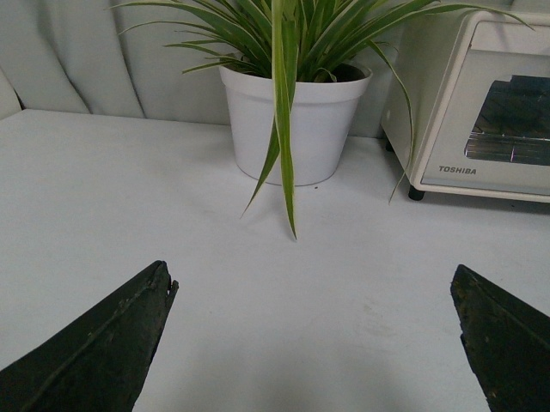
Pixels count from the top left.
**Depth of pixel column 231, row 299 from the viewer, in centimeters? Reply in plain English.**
Depth: 27 cm.

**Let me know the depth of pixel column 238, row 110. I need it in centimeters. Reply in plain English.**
Looks like 39 cm.

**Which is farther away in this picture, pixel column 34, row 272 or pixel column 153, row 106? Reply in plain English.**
That's pixel column 153, row 106.

